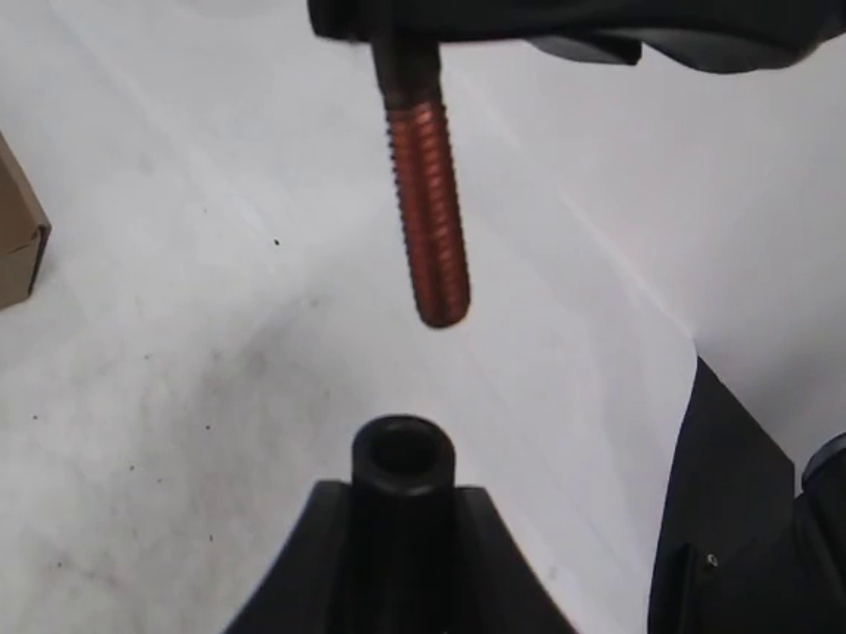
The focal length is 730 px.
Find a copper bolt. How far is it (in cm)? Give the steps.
Pixel: (407, 62)
Edge pixels: (403, 38), (452, 325)
Apparent span = √((452 - 403)² + (325 - 38)²) = 291 px
Actual span ≈ 3.6 cm
Distance from the camera = focal length × actual span / apparent span = 730 × 3.6 / 291 = 9.0 cm
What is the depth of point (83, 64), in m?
0.415
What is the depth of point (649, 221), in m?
0.569
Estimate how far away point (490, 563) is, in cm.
9.4
